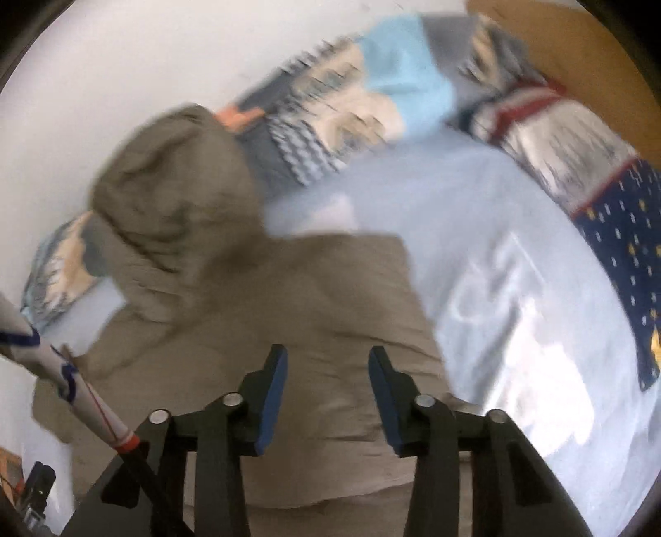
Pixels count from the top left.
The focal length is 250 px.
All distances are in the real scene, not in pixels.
- straight-line distance the point at (255,234) to the point at (491,150): 40cm.
- lens-to-point at (507,302) distance: 17cm.
- the point at (282,374)/the point at (248,197) farther from lens: The point at (248,197).
- the point at (310,374) depth from viewpoint: 15cm.
- depth at the point at (422,181): 31cm.
- the point at (255,234) distance from lens: 28cm.
- the point at (491,150) depth (from camera): 32cm.
- 3D dist the point at (310,374) to the point at (422,181): 29cm.
